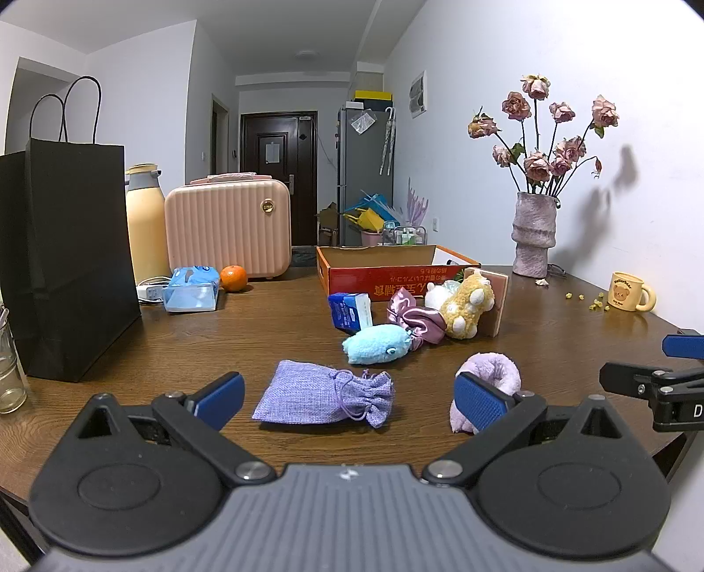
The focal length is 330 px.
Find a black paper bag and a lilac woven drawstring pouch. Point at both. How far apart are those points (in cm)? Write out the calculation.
Black paper bag: at (67, 279), depth ≈ 32.0 cm
Lilac woven drawstring pouch: at (304, 394), depth ≈ 30.4 cm
Gap across the image ≈ 35.6 cm
Depth gap = 32.0 − 30.4 = 1.6 cm
Total distance = √(gap across the image² + depth gap²) = √(35.6² + 1.6²) = 35.6 cm
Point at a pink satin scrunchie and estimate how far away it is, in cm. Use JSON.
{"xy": [423, 322], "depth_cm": 46.2}
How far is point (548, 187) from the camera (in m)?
0.753
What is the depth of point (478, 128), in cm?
63.4
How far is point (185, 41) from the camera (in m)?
2.096
